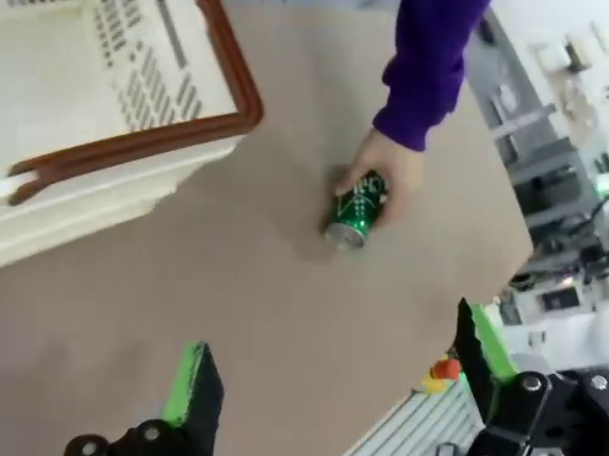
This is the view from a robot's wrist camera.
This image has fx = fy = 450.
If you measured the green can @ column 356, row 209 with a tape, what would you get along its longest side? 0.098m
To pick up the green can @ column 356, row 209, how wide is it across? 0.055m
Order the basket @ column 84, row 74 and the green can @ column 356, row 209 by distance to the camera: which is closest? The basket
